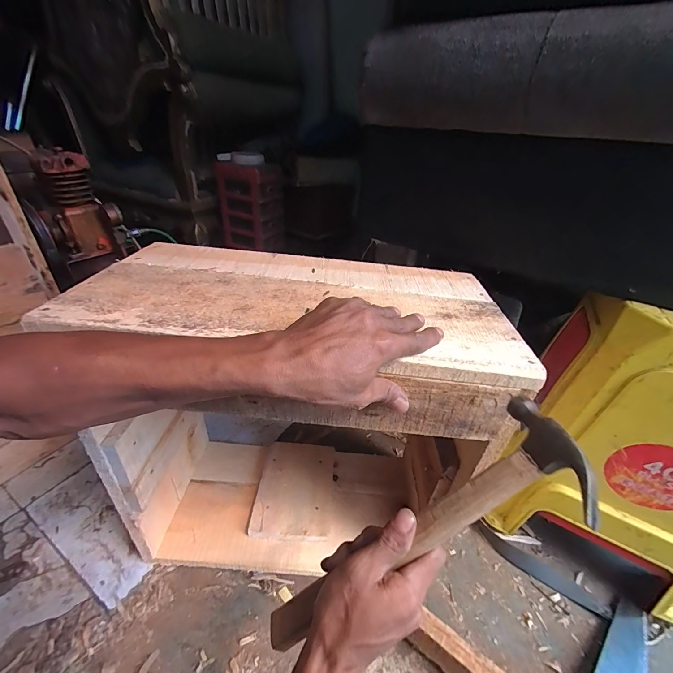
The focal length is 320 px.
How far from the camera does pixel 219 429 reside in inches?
30.88

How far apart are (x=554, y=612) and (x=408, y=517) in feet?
1.630

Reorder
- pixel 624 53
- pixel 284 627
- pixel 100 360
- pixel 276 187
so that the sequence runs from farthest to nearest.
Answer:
pixel 276 187, pixel 624 53, pixel 284 627, pixel 100 360

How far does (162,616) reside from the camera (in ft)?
1.676

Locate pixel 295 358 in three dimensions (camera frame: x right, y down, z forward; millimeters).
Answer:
(-31, 17, 248)

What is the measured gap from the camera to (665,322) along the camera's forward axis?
1.368ft

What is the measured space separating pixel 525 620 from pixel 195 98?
4.393 ft

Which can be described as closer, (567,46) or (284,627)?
(284,627)

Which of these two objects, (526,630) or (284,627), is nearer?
(284,627)

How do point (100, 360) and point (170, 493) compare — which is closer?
point (100, 360)

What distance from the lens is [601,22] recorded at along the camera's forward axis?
36.3 centimetres

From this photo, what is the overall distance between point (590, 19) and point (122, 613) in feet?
3.342

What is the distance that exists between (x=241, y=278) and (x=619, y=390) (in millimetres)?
541

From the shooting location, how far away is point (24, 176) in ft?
2.793

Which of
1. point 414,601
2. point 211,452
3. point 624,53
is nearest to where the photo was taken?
point 414,601

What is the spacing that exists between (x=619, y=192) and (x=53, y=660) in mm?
1066

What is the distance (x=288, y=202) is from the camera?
105.1 centimetres

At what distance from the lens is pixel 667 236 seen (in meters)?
0.497

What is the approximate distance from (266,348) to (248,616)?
1.689ft

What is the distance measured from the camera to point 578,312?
2.035ft

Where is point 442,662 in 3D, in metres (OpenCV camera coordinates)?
(0.145, 0.444, 0.442)

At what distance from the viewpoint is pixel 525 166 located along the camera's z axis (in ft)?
1.598

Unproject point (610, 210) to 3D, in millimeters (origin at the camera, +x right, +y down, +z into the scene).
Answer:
(426, -195, 503)
